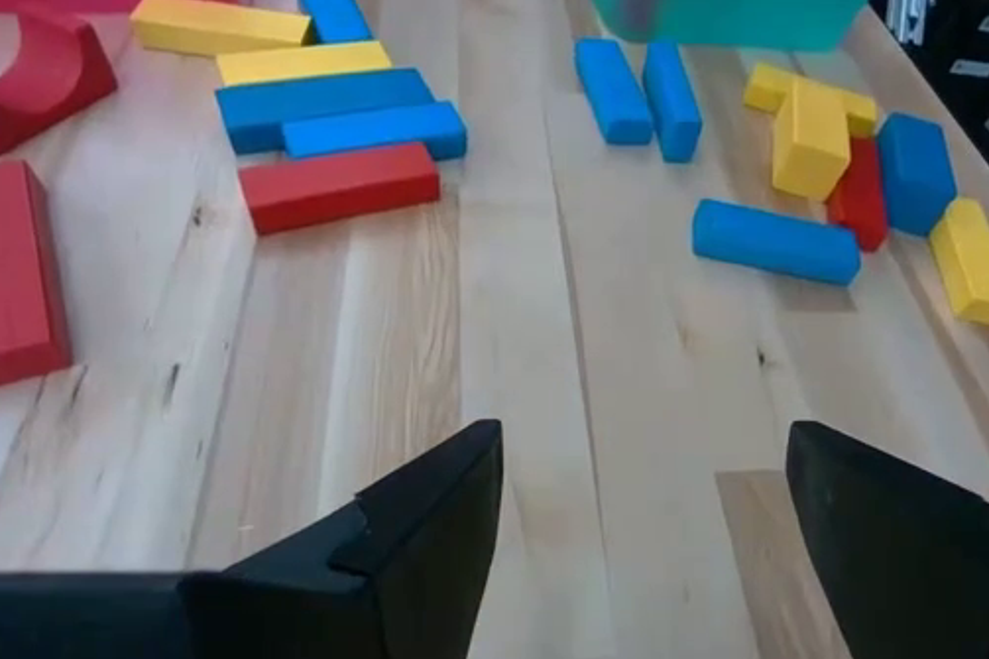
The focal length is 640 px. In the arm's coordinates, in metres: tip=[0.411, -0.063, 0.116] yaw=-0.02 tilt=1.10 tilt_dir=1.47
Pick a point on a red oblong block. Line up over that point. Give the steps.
Red oblong block: at (856, 203)
Spot straight below the gripper: (573, 643)
Error right in the picture ≈ 0.133 m
Error up in the picture ≈ 0.201 m
Picture right, in the arm's axes = (cos(yaw), sin(yaw)) = (cos(-0.02), sin(-0.02)) = (1.000, -0.020)
Picture up, in the arm's axes = (-sin(yaw), cos(yaw)) = (0.020, 1.000)
Move = error right × picture right + error up × picture up = 0.133 × (1.000, -0.020) + 0.201 × (0.020, 1.000) = (0.137, 0.198) m
New position = tip + move = (0.411, -0.063) + (0.137, 0.198) = (0.548, 0.135) m
Distance to move = √(0.137² + 0.198²) = 0.241 m
Lined up already (within 0.02 m)? 0.241 ≥ 0.02, so no
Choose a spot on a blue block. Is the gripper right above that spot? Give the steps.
Blue block: at (748, 237)
Spot straight below the gripper: (573, 643)
Error right in the picture ≈ 0.073 m
Error up in the picture ≈ 0.166 m
Picture right, in the arm's axes = (cos(yaw), sin(yaw)) = (cos(-0.02), sin(-0.02)) = (1.000, -0.020)
Picture up, in the arm's axes = (-sin(yaw), cos(yaw)) = (0.020, 1.000)
Move = error right × picture right + error up × picture up = 0.073 × (1.000, -0.020) + 0.166 × (0.020, 1.000) = (0.076, 0.165) m
New position = tip + move = (0.411, -0.063) + (0.076, 0.165) = (0.487, 0.102) m
Distance to move = √(0.076² + 0.165²) = 0.182 m
Lined up (within 0.02 m)? 0.182 ≥ 0.02, so no
